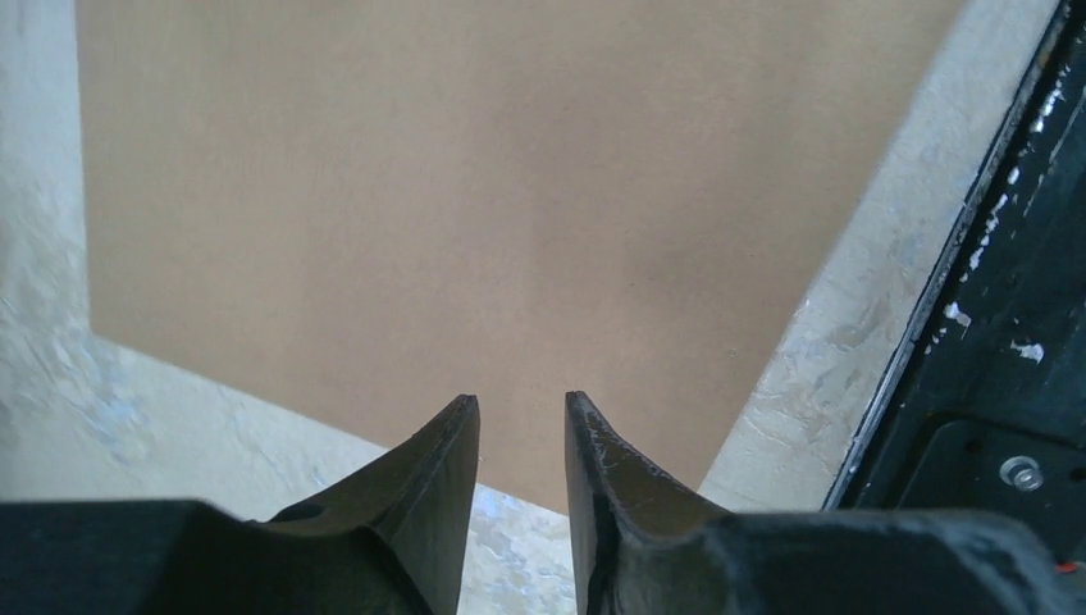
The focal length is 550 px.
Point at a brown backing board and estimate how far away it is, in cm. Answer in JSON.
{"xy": [503, 201], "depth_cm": 22.3}
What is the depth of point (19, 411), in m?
0.297
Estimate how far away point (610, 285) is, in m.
0.227
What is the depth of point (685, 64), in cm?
19.8
